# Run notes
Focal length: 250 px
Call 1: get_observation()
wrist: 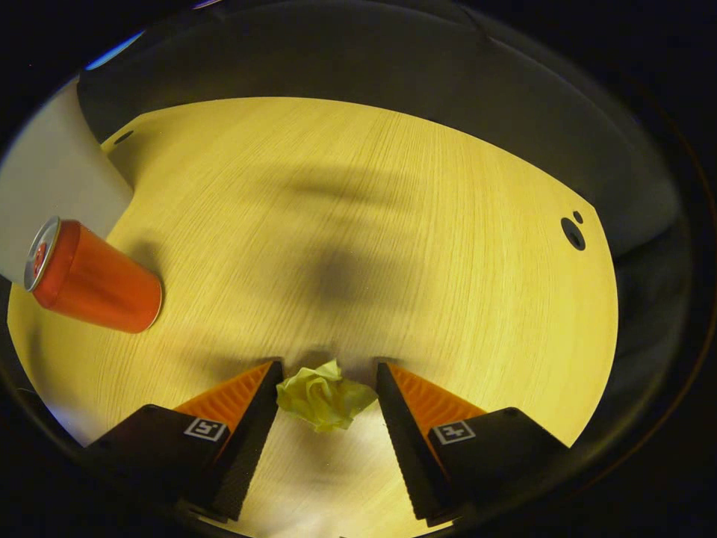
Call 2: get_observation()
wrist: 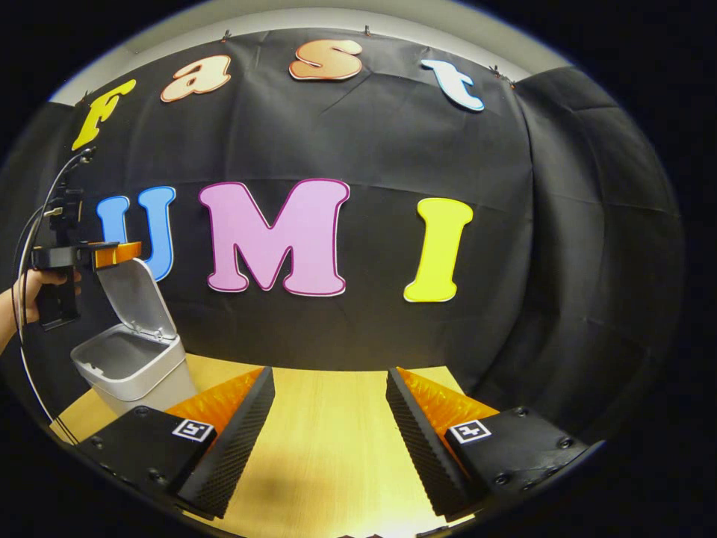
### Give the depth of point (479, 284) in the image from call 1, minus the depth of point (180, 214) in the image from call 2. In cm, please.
-28.0 centimetres

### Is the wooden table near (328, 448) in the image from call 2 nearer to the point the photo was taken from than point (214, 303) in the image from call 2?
Yes

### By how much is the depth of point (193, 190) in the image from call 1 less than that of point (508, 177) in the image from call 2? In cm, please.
39.0 centimetres

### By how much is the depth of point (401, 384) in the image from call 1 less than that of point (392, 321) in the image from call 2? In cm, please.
53.0 centimetres

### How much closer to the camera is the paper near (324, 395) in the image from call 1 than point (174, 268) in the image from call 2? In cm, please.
39.1 centimetres

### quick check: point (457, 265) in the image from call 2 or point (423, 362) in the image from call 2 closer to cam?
Point (457, 265) in the image from call 2

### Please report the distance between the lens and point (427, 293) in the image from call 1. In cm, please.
17.8 centimetres

